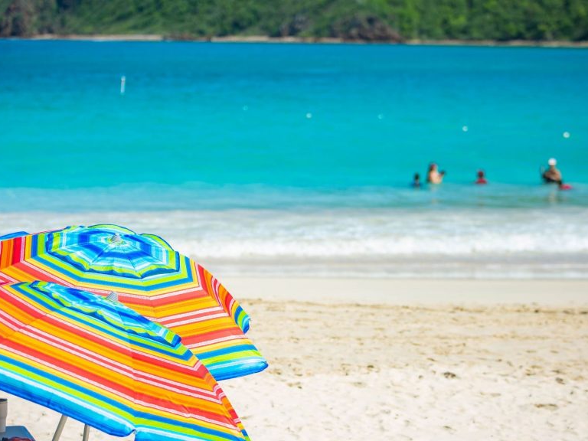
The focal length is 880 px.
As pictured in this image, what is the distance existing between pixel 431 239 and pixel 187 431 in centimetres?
992

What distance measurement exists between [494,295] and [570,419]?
3.84 m

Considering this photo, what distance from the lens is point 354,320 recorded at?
8.94 metres

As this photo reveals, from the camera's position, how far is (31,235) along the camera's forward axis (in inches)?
195

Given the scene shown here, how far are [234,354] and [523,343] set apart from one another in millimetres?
4565

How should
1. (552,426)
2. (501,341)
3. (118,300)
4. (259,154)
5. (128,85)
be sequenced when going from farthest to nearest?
(128,85), (259,154), (501,341), (552,426), (118,300)

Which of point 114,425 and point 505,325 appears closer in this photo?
point 114,425

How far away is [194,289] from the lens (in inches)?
186

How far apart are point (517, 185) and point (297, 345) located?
540 inches

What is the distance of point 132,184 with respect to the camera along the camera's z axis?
65.4ft

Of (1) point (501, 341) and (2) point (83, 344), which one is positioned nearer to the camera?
(2) point (83, 344)

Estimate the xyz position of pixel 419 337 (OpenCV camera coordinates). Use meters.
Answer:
(1.19, 1.11, 8.36)

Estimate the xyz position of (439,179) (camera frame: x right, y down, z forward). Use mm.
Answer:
(3222, -910, 19588)

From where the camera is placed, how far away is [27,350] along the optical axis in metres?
3.70

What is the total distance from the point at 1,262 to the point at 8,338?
103cm

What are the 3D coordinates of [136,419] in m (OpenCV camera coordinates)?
(-0.64, 0.80, 3.58)

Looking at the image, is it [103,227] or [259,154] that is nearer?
[103,227]

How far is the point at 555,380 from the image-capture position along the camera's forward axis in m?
7.32

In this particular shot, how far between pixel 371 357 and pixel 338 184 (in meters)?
12.8

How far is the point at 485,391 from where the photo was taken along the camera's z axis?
7029mm

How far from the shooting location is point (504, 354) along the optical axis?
7.98 m

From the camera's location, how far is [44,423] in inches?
246

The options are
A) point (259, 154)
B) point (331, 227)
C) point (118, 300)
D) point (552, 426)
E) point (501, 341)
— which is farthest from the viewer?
point (259, 154)
